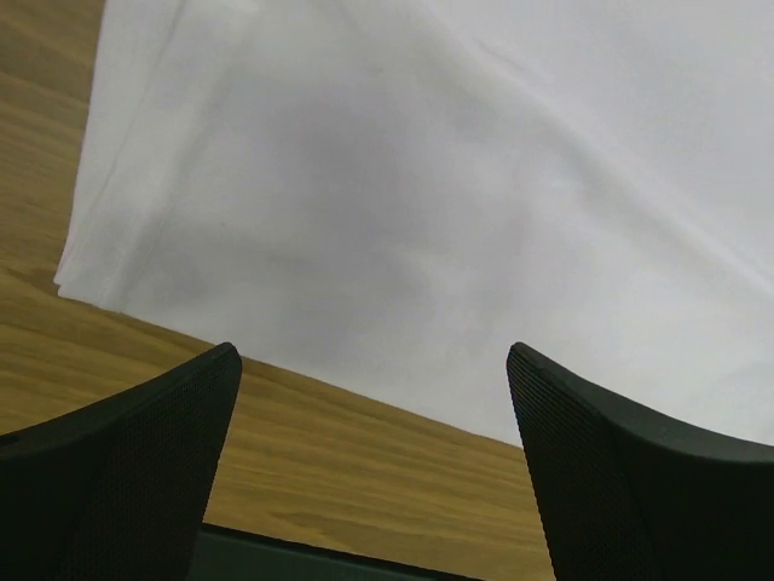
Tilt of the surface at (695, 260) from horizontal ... 1°
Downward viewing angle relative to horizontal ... 63°
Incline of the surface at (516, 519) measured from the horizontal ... 0°
